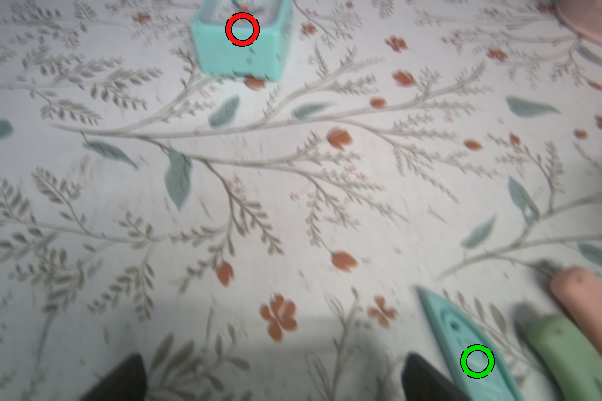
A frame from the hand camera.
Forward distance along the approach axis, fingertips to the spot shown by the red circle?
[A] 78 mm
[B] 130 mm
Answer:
B
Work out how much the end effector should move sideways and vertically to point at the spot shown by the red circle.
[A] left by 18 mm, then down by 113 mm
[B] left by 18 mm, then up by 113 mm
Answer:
B
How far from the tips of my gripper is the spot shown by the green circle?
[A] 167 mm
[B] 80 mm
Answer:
B
